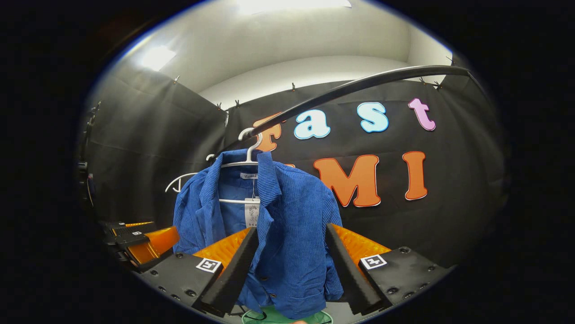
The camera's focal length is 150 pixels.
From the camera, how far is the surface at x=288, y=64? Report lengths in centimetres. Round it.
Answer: ~147 centimetres
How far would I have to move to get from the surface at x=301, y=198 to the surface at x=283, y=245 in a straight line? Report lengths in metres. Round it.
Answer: ~0.13 metres
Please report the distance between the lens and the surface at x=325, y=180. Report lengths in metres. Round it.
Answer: ~0.83 metres
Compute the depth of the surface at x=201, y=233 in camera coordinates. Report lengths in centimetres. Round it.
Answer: ~27 centimetres
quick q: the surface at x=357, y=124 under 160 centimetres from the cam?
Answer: yes
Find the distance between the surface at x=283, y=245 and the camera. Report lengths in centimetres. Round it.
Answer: ~27 centimetres
